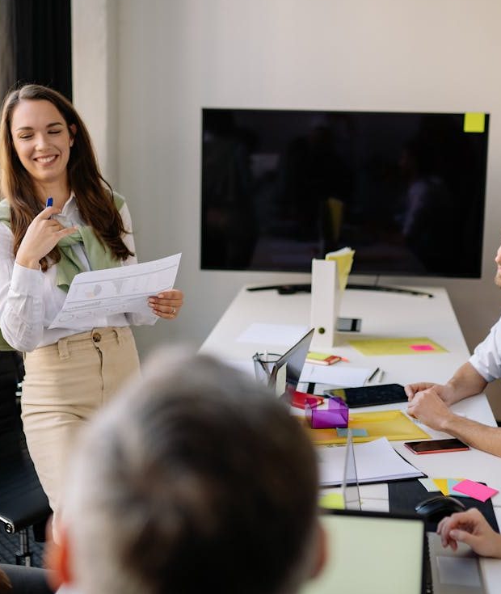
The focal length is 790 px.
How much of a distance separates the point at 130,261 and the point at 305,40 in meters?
1.94

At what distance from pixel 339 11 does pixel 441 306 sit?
5.02ft

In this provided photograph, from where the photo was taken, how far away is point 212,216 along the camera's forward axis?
3.73 metres

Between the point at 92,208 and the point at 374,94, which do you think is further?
the point at 374,94

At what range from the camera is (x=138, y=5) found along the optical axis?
3928mm

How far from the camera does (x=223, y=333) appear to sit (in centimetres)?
290

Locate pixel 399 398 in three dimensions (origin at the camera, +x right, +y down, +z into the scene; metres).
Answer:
(0.41, 0.28, 2.20)

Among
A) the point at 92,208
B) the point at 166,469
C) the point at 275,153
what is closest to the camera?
the point at 166,469

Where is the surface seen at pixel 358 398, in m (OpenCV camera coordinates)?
(0.30, 0.28, 2.18)

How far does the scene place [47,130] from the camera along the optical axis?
7.28ft

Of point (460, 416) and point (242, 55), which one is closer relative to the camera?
point (460, 416)

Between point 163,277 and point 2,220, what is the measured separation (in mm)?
467

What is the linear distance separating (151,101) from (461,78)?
1544 millimetres

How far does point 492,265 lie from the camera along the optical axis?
12.9 ft

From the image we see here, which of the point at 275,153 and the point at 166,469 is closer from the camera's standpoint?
the point at 166,469

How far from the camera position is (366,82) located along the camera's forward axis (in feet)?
12.7

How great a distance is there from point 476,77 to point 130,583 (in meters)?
3.69

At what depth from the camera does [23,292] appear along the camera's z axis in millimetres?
2010

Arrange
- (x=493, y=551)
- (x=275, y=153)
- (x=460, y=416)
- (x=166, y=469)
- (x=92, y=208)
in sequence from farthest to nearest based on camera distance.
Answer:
1. (x=275, y=153)
2. (x=92, y=208)
3. (x=460, y=416)
4. (x=493, y=551)
5. (x=166, y=469)

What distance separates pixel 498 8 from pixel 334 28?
781 mm

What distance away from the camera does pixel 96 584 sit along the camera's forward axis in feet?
1.83

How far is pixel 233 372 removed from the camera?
0.59 metres

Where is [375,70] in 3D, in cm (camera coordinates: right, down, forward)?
(61, -111, 386)
